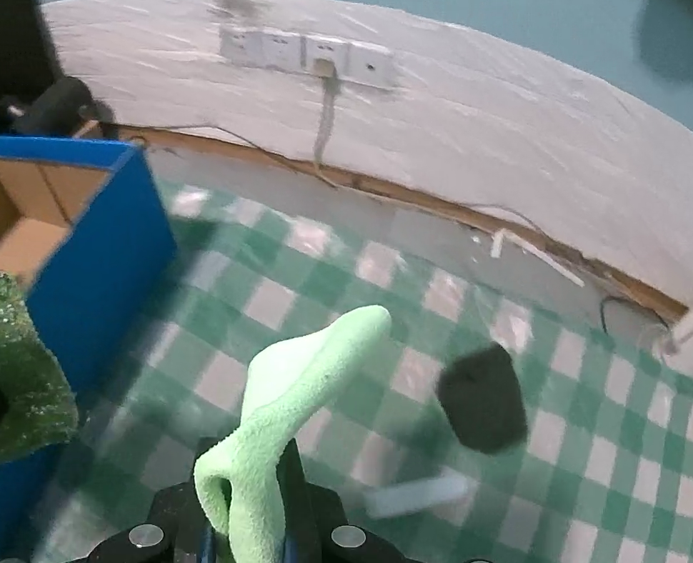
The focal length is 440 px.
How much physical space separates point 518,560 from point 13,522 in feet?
1.152

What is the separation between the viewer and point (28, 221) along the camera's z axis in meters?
0.367

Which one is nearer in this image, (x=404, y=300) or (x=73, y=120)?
(x=404, y=300)

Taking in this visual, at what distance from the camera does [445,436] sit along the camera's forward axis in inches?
11.61

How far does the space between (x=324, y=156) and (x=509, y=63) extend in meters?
0.453

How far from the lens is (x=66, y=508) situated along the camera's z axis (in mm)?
206

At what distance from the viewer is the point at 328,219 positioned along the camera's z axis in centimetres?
91.5

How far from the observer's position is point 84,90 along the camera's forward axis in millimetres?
862

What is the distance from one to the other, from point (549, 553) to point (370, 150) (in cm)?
79.8

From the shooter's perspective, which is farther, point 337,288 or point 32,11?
point 32,11

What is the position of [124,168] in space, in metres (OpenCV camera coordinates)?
(-0.138, -0.077, 0.253)

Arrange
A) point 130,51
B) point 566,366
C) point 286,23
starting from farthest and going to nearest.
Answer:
point 130,51, point 286,23, point 566,366

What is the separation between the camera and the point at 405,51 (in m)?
0.706

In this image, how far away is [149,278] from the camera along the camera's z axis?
317 mm

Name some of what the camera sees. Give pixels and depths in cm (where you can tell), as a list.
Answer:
- checked table [585, 523]: 26.7 cm
- pale green soft cloth [299, 380]
- dark sponge [485, 401]: 27.5 cm
- scouring cloth [6, 373]: 12.0 cm
- blue box [113, 237]: 26.0 cm

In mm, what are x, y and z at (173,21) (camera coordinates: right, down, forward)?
(-317, -554, 751)

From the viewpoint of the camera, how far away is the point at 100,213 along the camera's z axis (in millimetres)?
238

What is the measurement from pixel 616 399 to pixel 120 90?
3.729 ft
